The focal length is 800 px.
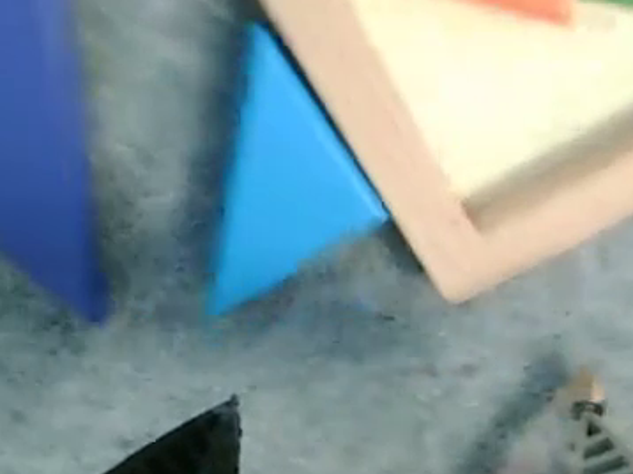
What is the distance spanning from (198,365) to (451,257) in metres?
0.051

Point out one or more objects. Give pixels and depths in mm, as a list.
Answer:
- light blue triangle (289, 179): 120 mm

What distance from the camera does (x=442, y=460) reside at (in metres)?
0.156

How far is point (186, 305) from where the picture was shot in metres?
0.139

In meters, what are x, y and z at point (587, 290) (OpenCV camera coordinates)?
(0.047, 0.009, 0.141)

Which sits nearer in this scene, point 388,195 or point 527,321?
point 388,195

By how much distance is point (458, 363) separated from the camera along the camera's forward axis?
146mm

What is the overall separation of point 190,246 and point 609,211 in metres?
0.066

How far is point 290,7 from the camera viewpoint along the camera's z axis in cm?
10.9

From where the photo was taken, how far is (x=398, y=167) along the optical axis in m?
0.119

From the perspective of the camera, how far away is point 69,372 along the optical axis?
14.5cm

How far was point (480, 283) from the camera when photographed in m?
0.129

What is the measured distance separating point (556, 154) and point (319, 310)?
0.151ft

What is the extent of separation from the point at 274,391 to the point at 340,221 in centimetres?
4.1

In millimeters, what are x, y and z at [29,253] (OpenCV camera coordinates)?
(-45, 3, 123)

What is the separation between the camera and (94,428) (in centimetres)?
15.1
